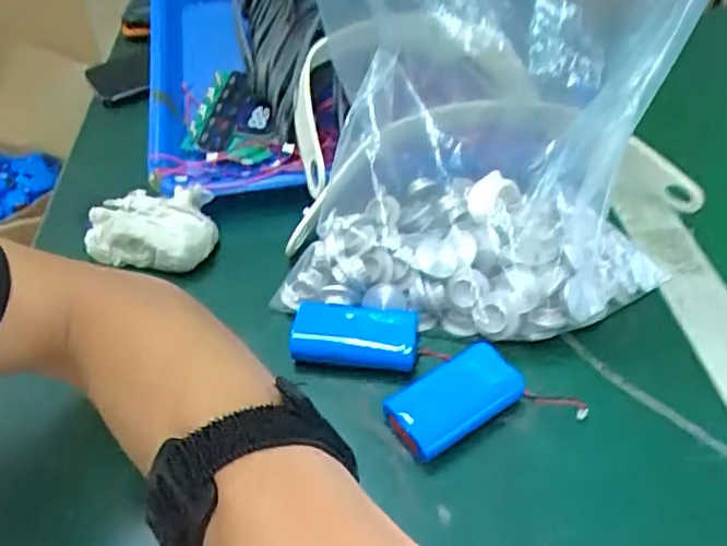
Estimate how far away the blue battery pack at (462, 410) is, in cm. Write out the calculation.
Edge pixels: (398, 437), (507, 362)
True size ≈ 6.8 cm
Apparent size = √((507 − 398)² + (437 − 362)²) = 132 px
Focal length ≈ 660 px
Depth = focal length × true size ÷ apparent size = 660 × 6.8 ÷ 132 = 34.0 cm
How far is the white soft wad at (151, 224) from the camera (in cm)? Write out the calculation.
Edge pixels: (83, 240), (218, 230)
True size ≈ 8.7 cm
Apparent size = √((218 − 83)² + (240 − 230)²) = 135 px
Depth = focal length × true size ÷ apparent size = 660 × 8.7 ÷ 135 = 42.5 cm
